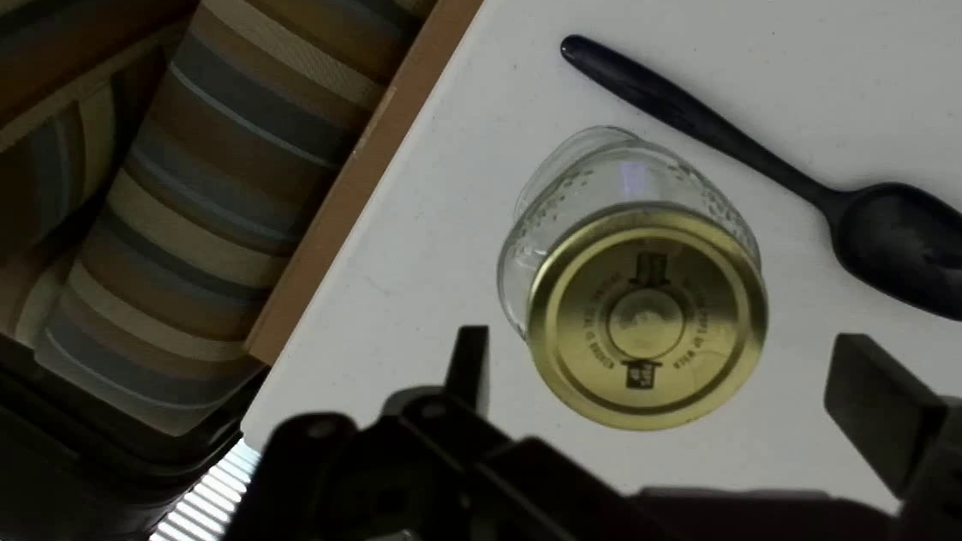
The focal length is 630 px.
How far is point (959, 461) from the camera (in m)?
0.094
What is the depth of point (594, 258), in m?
0.155
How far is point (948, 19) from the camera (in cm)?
31.0
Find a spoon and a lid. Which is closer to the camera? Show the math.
Spoon: pixel (911, 246), depth ≈ 31.9 cm
Lid: pixel (648, 310), depth ≈ 15.9 cm
Depths: 15.9 < 31.9
Closer to the camera: lid
